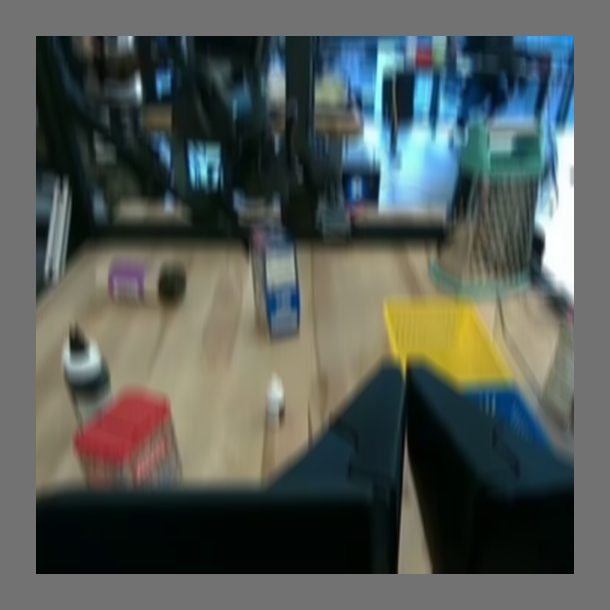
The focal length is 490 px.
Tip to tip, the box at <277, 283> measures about 137 millimetres.
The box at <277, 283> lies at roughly 582 millimetres from the camera.
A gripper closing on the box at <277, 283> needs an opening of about 52 millimetres.
